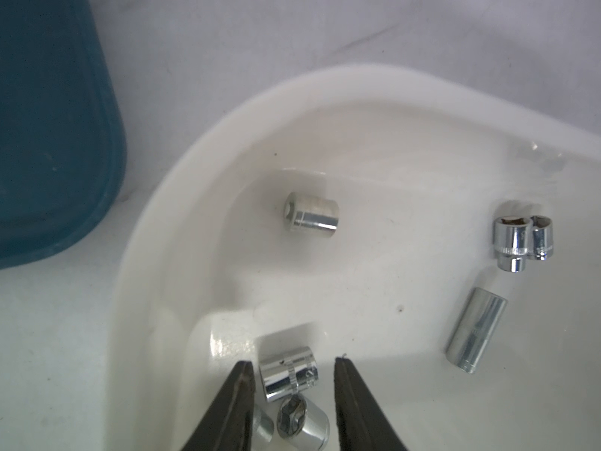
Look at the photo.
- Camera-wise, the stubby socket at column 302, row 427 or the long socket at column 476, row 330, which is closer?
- That's the stubby socket.
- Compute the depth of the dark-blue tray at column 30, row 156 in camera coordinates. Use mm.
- I'd estimate 80 mm.
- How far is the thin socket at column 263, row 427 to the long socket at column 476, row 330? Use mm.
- My estimate is 134 mm.
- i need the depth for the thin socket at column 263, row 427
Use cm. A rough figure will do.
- Looks like 13 cm.
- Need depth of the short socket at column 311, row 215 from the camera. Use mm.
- I'd estimate 110 mm.
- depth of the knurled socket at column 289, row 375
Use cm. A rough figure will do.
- I'd estimate 12 cm.
